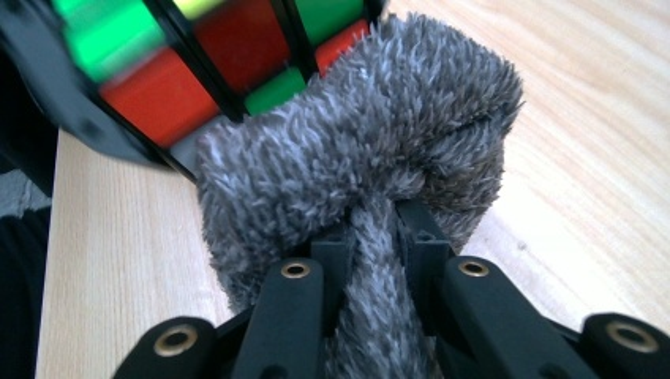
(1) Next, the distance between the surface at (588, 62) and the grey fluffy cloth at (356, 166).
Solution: about 25.5 cm
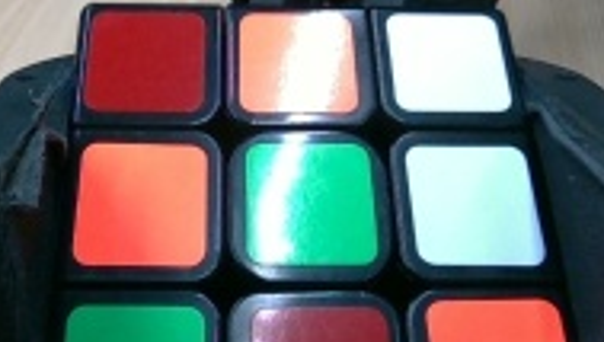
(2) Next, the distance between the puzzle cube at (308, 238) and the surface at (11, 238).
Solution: about 3.4 cm
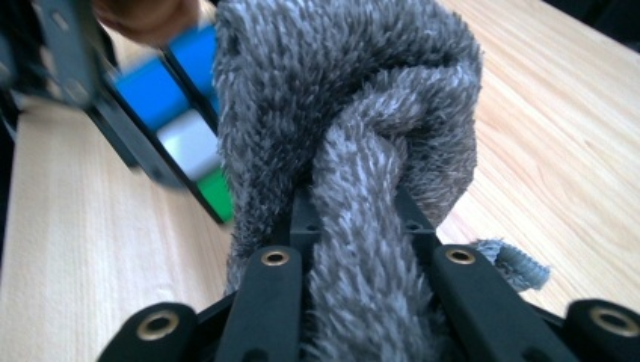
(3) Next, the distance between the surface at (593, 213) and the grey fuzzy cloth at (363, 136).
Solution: about 23.8 cm
